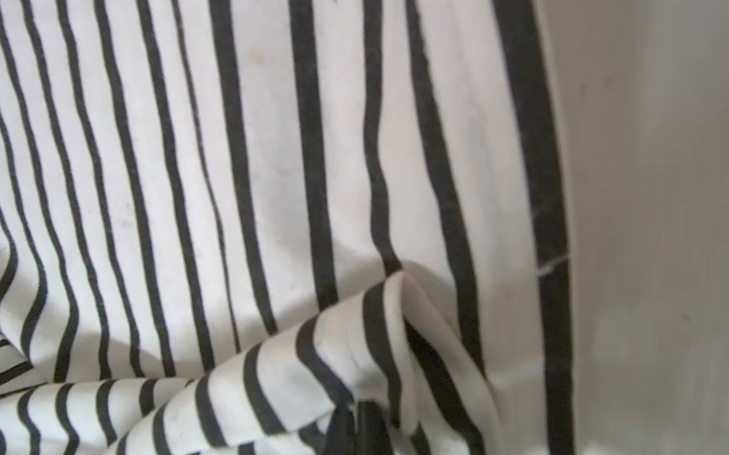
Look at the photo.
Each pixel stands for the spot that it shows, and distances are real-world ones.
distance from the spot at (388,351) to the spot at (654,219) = 0.06 m
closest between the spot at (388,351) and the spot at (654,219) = the spot at (654,219)
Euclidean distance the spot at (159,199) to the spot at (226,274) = 0.03 m
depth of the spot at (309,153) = 0.10 m
